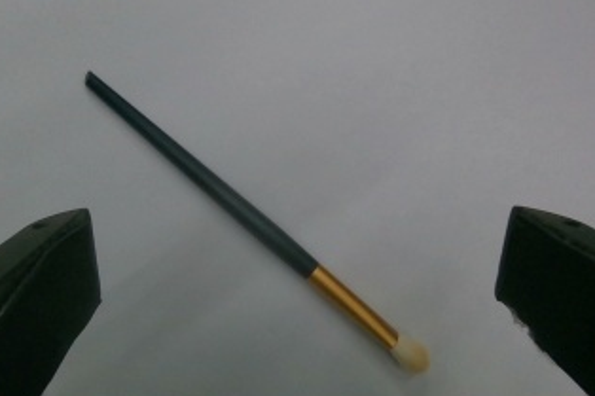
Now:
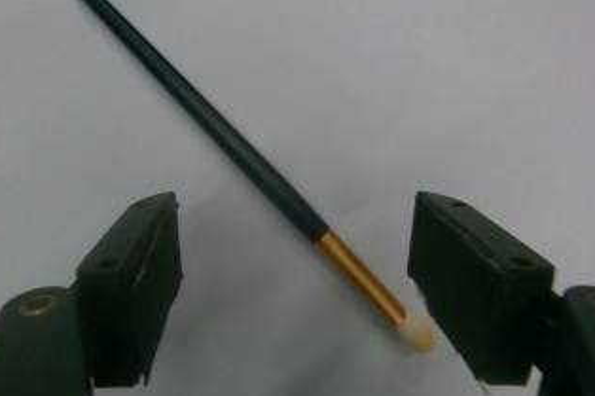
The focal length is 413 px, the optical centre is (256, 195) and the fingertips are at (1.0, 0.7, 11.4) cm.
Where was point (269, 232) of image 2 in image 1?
[258, 269]
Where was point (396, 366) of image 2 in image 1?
[398, 389]
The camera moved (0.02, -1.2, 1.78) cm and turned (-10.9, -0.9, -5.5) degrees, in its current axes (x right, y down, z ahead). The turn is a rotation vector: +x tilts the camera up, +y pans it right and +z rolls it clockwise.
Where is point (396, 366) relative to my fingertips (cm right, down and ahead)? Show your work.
Same point in image 1: (398, 389)
Lens distortion: small
Without the rotation = (398, 389) rotated by (10.9, 0.9, 5.5) degrees = (381, 313)
Shift in y = 313 - 366 = -53 px
Pixels from centre = 313 - 195 = 118 px
Depth = (focal length × move down - pixels from centre × move ahead) / shift = (413 × (-1.2) - 118 × 1.78) / (-53) = (-495.6 - 210.04) / (-53) = -705.64 / (-53) = 13.3 cm
Right of the camera = (x - centre x) × depth / focal length = (396 - 256) × 13.3 / 413 = 4.5 cm
Down from the camera = (y - centre y) × depth / focal length = (366 - 195) × 13.3 / 413 = 5.5 cm
Offset = (right, down, depth) - fingertips = (4.5, 5.5, 13.3) - (1.0, 0.7, 11.4) = (3.5, 4.8, 1.9) cm
Would closing now pinch that exact spot? no
